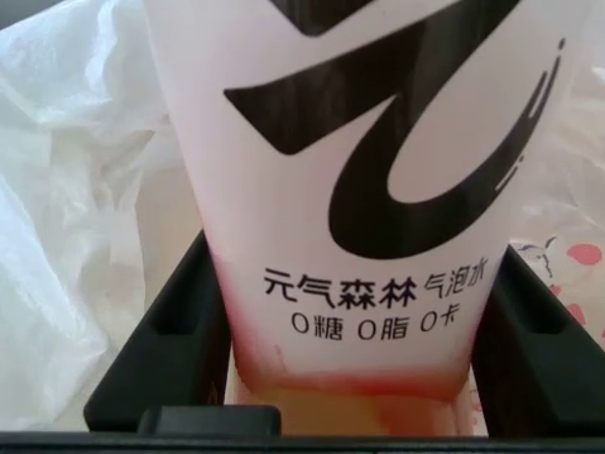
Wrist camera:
- What is the depth separation between the bottle seen at (346, 190) and the point at (594, 87), the farther of the two?
A: 15.7 centimetres
B: 10.5 centimetres
C: 7.1 centimetres
- B: 10.5 centimetres
- depth of the point at (551, 426)
A: 54.3 centimetres
B: 6.4 centimetres
C: 26.6 centimetres
D: 13.0 centimetres
- B: 6.4 centimetres
- distance the bottle seen at (346, 190) and the point at (341, 225)
I need it in cm.
- 0.5 centimetres.
- Of the point at (134, 414) and the point at (187, 304), which sits deeper in the scene?
A: the point at (134, 414)
B: the point at (187, 304)
- B: the point at (187, 304)
- how far away is the point at (341, 171) from the camera in this shot
A: 10.7 centimetres
B: 21.2 centimetres
C: 41.9 centimetres
D: 5.4 centimetres
- D: 5.4 centimetres
- For this image, determine the depth of the point at (387, 199).
A: 3.5 centimetres
B: 5.6 centimetres
- B: 5.6 centimetres
- what is distance of the point at (341, 225) to the camera
A: 5.8 centimetres
B: 11.1 centimetres
- A: 5.8 centimetres
